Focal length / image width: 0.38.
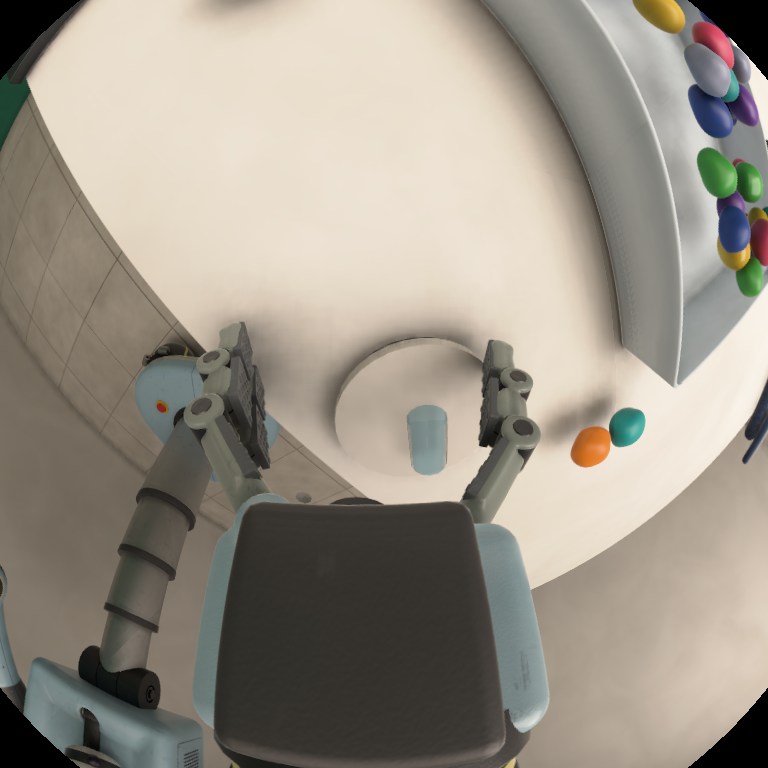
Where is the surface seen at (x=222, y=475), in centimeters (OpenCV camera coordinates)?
(-4.4, 2.5, 7.0)

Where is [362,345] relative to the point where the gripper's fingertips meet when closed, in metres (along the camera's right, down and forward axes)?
(-0.004, -0.006, 0.014)

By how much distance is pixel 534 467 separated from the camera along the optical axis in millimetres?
240

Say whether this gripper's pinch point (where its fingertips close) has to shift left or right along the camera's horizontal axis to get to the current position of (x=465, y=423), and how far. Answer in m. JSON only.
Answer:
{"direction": "right", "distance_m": 0.058}

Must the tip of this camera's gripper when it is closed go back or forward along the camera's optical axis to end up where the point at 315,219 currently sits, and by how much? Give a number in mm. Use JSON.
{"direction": "back", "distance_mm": 25}

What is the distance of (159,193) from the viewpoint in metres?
0.10

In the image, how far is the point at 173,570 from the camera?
0.42 meters

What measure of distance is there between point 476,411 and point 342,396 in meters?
0.08

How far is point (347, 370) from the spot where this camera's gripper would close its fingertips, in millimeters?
26

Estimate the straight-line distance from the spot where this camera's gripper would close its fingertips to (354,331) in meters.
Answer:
0.02

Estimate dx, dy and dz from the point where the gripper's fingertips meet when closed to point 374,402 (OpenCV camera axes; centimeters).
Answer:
(0.2, 2.4, 1.5)

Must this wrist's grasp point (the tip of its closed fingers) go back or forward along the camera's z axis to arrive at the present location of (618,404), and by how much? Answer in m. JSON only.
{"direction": "forward", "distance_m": 0.067}

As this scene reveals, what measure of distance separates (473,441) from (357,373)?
92 millimetres

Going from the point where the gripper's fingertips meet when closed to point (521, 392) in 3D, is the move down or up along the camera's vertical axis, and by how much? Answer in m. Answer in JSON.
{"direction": "down", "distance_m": 0.018}

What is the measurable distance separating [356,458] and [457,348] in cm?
9.3

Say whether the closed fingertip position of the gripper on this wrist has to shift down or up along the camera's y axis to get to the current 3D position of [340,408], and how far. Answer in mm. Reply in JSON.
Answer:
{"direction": "down", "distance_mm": 28}

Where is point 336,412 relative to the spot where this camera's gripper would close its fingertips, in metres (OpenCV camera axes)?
(-0.019, 0.030, 0.016)

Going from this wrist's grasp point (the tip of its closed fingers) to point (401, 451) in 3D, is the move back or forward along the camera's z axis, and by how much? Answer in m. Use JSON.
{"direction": "forward", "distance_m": 0.038}

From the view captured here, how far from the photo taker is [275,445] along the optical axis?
117.2 cm

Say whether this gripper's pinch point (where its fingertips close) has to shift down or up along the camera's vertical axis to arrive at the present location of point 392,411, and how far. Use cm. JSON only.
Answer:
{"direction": "down", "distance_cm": 3.0}
